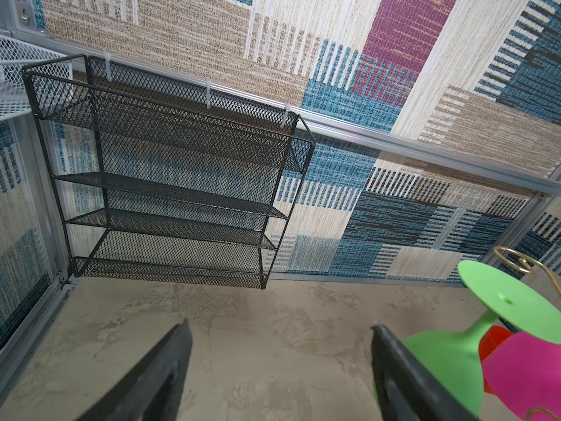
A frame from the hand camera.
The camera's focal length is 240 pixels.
Please determine whether the spot at (540, 109) is closer to the camera than the spot at (92, 195).
[a] Yes [b] No
[b]
Tell me the distance from the viewpoint to the spot at (558, 24).
[a] 1249 millimetres [b] 744 millimetres [c] 443 millimetres [d] 264 millimetres
[c]
Depth estimate for the spot at (39, 296), please.
[a] 1015 millimetres [b] 472 millimetres [c] 692 millimetres [d] 322 millimetres
[b]
For this image, determine the depth of the spot at (491, 70).
[a] 896 millimetres [b] 247 millimetres [c] 471 millimetres [d] 1706 millimetres
[c]
